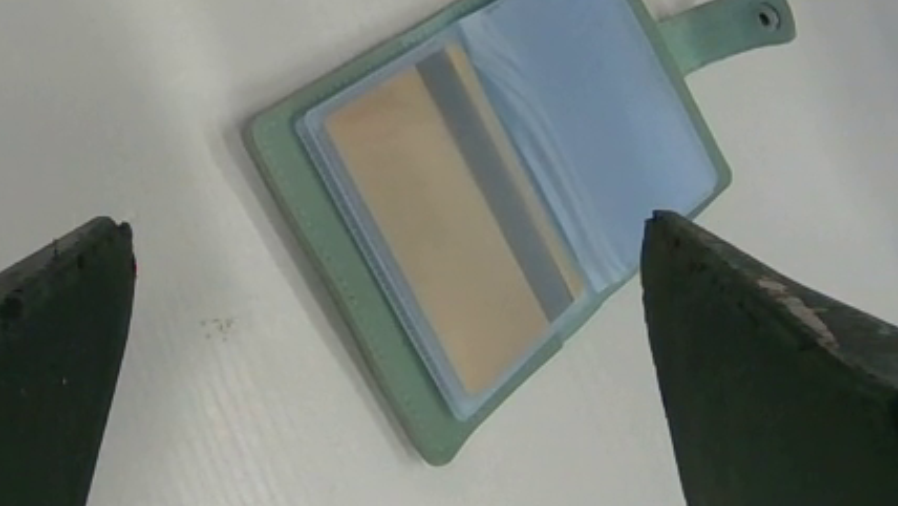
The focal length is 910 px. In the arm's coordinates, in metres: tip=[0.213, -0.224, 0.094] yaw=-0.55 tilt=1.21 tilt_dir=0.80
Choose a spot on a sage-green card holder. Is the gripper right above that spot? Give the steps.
Sage-green card holder: at (471, 162)
Spot straight below the gripper: (209, 281)
Error right in the image ≈ 0.074 m
Error up in the image ≈ 0.037 m
Image right, in the arm's axes = (cos(yaw), sin(yaw)) = (cos(-0.55), sin(-0.55)) = (0.853, -0.523)
Image up, in the arm's axes = (-sin(yaw), cos(yaw)) = (0.523, 0.853)
Move = error right × image right + error up × image up = 0.074 × (0.853, -0.523) + 0.037 × (0.523, 0.853) = (0.082, -0.007) m
New position = tip + move = (0.213, -0.224) + (0.082, -0.007) = (0.295, -0.231) m
Length of the move = √(0.082² + (-0.007)²) = 0.082 m
Lined up (within 0.02 m)? 0.082 ≥ 0.02, so no
